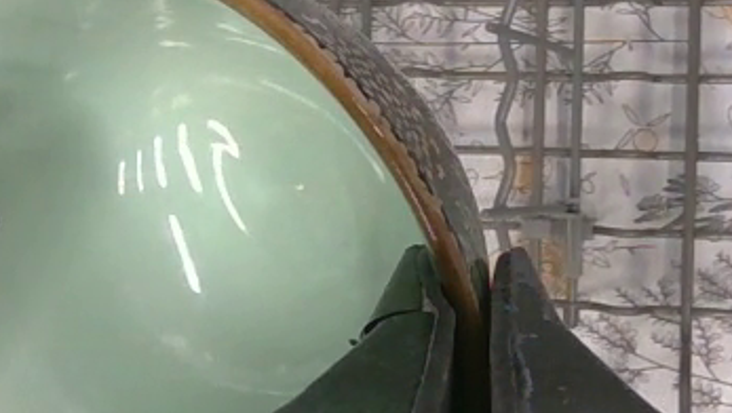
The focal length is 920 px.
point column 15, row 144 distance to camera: 0.176 m
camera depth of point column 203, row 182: 0.183 m
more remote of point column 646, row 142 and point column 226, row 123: point column 646, row 142
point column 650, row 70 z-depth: 0.337 m
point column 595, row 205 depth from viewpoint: 0.347 m
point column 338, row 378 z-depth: 0.093 m
